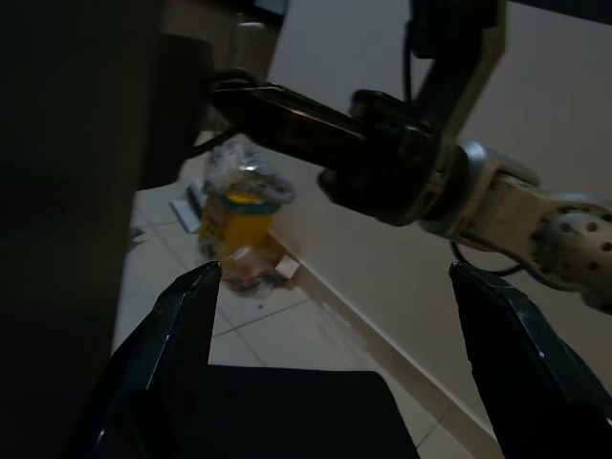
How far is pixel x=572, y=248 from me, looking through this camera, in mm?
Roughly 215 mm from the viewpoint.
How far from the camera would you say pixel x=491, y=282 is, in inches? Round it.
I'd say 4 in.
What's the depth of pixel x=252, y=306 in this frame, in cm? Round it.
It's roughly 114 cm from the lens.
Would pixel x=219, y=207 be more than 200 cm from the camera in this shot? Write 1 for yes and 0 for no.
0
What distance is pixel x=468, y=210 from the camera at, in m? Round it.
It's about 0.22 m away.
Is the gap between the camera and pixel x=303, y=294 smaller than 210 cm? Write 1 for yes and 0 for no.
1
